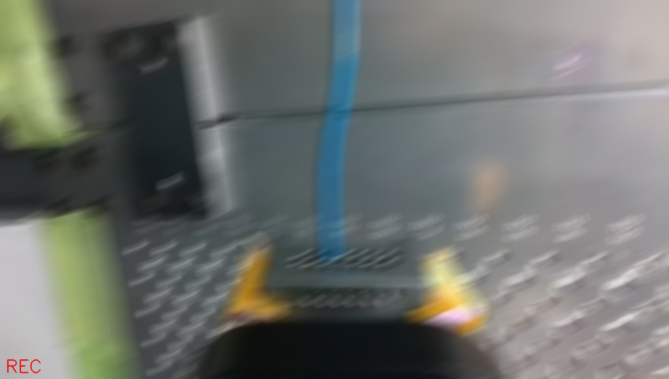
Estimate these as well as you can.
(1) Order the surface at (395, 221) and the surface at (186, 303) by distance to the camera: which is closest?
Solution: the surface at (395, 221)
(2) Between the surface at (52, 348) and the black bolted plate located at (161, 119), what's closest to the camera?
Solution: the black bolted plate located at (161, 119)
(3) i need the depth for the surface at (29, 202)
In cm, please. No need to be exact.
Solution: 30 cm
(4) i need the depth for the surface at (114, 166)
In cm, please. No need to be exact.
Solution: 27 cm
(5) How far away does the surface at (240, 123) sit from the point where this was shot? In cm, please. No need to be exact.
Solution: 24 cm
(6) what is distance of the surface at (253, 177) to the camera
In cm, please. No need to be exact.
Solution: 24 cm
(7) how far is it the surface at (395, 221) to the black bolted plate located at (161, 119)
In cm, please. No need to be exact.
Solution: 13 cm
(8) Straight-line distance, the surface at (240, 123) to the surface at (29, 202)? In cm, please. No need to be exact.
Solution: 17 cm
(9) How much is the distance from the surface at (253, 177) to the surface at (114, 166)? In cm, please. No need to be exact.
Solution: 9 cm
